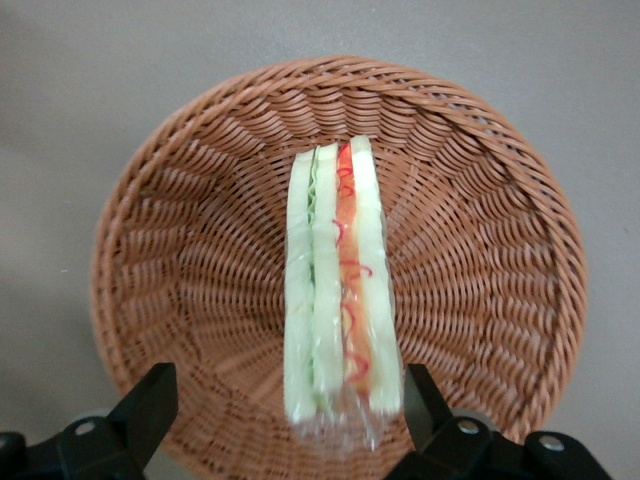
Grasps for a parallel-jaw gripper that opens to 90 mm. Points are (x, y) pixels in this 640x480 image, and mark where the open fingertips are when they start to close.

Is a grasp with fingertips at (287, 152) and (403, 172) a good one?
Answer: No

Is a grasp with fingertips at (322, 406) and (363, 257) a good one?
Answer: No

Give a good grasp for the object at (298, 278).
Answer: [[271, 309], [408, 316]]

